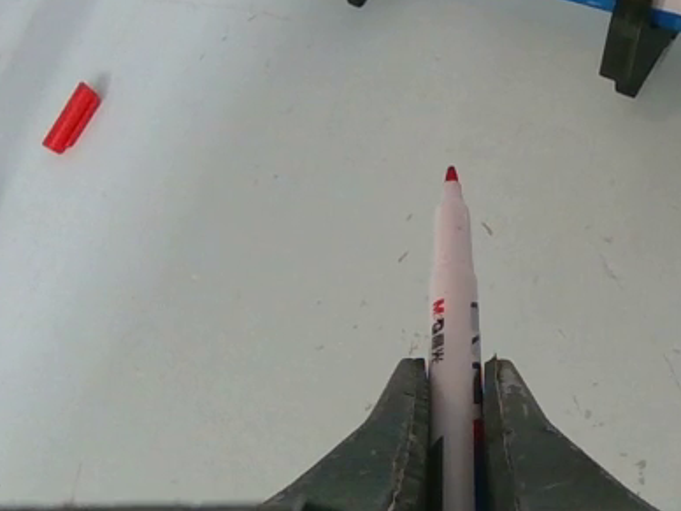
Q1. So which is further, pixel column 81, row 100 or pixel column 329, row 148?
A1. pixel column 81, row 100

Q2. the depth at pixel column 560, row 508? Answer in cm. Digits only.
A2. 7.5

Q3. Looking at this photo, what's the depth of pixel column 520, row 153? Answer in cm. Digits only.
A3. 29.8

